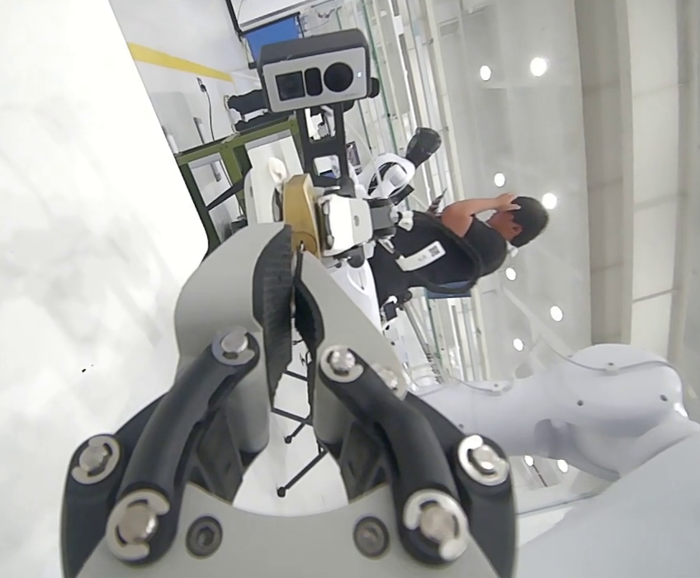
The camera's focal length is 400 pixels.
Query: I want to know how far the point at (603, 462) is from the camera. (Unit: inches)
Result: 16.7 inches
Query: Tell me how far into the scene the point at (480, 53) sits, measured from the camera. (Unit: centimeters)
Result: 480.6 centimeters
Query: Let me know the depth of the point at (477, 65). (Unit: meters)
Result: 4.934 meters
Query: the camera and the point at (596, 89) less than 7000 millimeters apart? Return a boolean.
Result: true
